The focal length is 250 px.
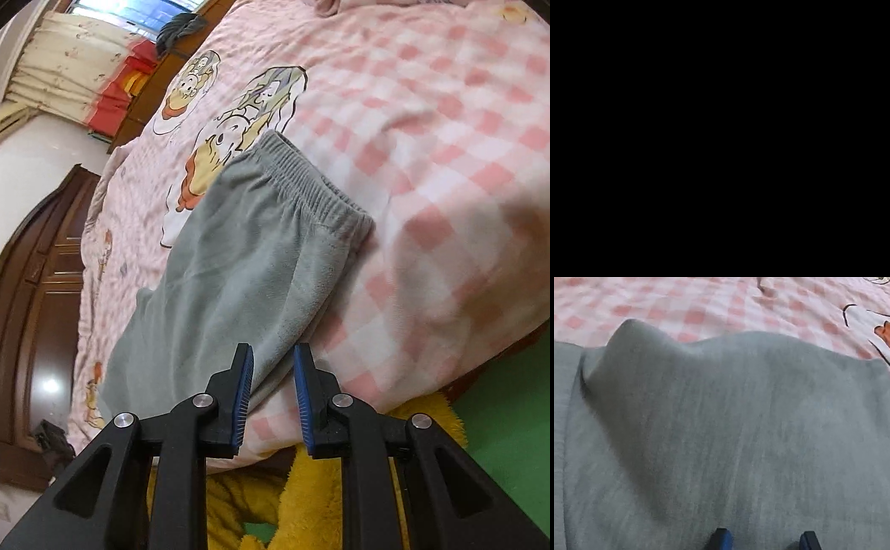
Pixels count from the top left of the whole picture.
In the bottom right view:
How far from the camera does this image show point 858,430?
0.163 metres

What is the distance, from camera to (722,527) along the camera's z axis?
0.363 ft

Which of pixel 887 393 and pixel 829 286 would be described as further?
pixel 829 286

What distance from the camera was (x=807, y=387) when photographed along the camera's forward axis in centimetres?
16.3

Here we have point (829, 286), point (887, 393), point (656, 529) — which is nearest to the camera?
point (656, 529)

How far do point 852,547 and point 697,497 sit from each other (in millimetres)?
90

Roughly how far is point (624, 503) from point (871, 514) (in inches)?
5.53

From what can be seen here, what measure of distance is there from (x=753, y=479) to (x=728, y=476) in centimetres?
1.3

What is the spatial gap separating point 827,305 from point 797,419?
282 millimetres

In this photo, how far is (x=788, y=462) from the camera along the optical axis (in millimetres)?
135

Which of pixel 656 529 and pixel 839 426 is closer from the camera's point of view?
pixel 656 529

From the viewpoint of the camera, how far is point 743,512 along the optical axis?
11.6cm

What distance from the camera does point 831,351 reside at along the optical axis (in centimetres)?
19.0

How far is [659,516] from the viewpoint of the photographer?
0.356ft

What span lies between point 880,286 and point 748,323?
2.127 feet

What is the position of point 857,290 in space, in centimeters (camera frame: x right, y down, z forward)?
(26.3, -27.9, 43.5)

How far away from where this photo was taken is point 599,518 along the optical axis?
0.333 ft

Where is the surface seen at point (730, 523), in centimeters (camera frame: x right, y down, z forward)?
(0.3, 5.2, 11.3)

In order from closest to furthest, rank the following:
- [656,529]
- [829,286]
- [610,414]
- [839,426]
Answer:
[656,529] < [610,414] < [839,426] < [829,286]

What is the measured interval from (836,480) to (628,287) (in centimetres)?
29.6

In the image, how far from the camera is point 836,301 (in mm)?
362

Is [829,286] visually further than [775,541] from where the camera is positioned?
Yes

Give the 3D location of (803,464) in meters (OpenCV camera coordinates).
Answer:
(0.047, 0.028, 0.137)
